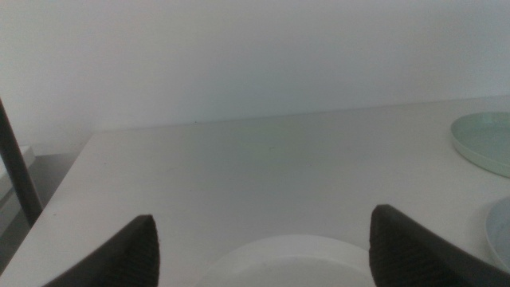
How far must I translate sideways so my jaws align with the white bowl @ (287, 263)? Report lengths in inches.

The lateral shift required before the jaws line up with the white bowl @ (287, 263) is 1.1 inches right.

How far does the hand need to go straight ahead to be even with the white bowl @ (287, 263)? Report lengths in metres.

The forward offset of the white bowl @ (287, 263) from the gripper's fingertips along the gripper's pointing direction is 0.179 metres.

